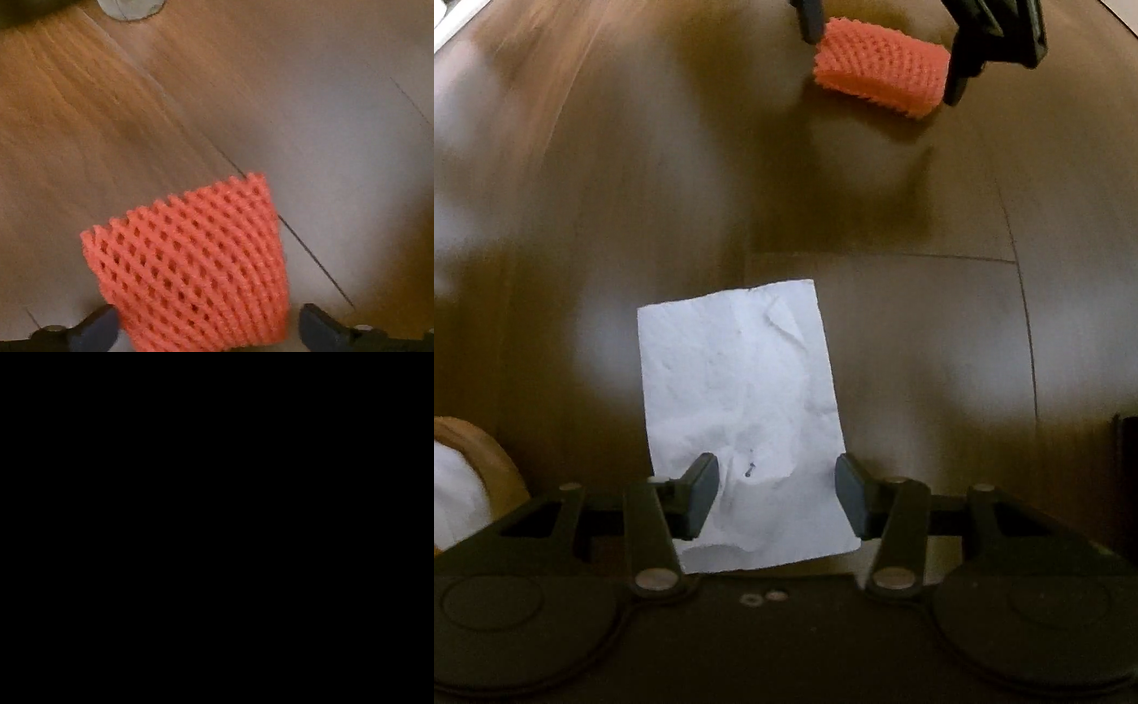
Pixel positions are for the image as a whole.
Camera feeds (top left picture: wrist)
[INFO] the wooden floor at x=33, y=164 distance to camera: 177 millimeters
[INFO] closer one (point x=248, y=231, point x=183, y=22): point x=248, y=231
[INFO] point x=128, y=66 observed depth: 201 millimeters
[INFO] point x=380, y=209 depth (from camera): 188 millimeters
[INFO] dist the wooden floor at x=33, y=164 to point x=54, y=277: 67 millimeters
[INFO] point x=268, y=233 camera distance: 143 millimeters
